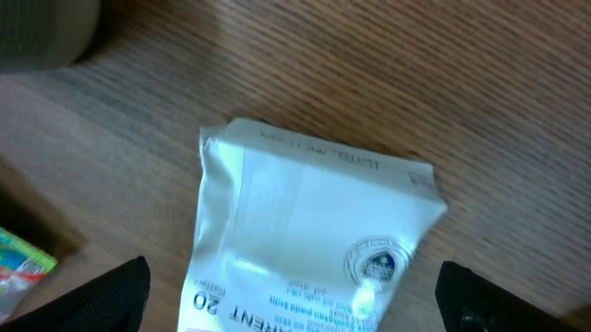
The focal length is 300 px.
whether the surface at (548, 121) is farther from the viewer than the surface at (132, 216)
True or false?
False
What's the range from the camera to the surface at (536, 90)? I need it in cm. Roughly is fine. Use a full sentence.
Looking through the camera, the surface at (536, 90) is about 10 cm away.
Please report the distance between the lens and the surface at (552, 74). I need it in cm. Roughly is fine. Use a full sentence.
The surface at (552, 74) lies at roughly 10 cm from the camera.
In this image, is the surface at (329, 30) over 7 cm away from the camera? True or false?
True
